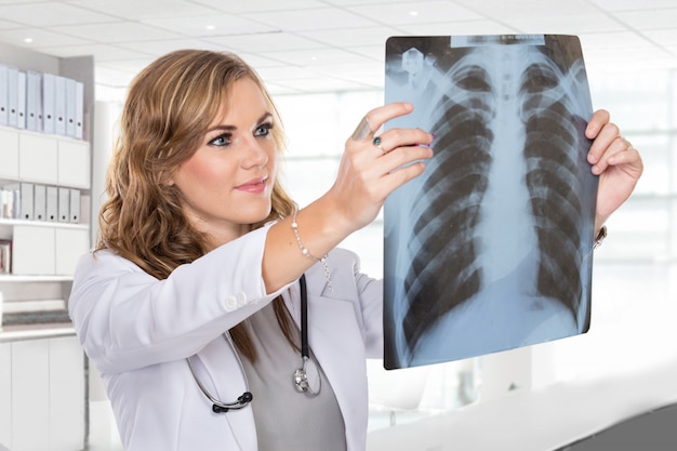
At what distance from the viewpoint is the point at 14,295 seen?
621cm

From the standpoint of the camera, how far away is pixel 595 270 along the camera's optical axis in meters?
9.54

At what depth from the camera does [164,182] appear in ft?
4.41

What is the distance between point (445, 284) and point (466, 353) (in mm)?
94

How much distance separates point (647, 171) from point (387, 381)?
5034 millimetres

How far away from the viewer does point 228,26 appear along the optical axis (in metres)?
6.66

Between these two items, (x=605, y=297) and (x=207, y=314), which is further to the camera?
(x=605, y=297)

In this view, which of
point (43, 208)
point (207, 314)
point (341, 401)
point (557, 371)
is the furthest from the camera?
point (557, 371)

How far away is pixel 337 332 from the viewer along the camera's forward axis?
1.34 meters

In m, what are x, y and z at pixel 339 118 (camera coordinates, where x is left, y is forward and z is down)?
(-0.01, 10.28, -1.06)

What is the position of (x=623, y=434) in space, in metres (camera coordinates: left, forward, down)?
(-0.38, 1.37, 0.28)

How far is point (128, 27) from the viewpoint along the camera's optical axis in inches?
262

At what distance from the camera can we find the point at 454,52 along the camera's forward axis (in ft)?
3.40

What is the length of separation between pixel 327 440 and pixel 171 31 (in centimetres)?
584

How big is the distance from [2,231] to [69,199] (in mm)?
492

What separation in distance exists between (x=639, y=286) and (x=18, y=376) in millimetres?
5686

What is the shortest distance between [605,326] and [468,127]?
8123 millimetres

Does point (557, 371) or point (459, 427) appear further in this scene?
point (557, 371)

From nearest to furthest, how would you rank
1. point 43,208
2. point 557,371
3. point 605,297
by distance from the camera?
point 43,208
point 557,371
point 605,297

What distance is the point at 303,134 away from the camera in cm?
1059

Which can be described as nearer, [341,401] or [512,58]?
[512,58]

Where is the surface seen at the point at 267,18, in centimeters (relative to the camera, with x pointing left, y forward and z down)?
(44, 646, -129)

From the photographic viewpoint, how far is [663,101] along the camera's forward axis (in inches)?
362
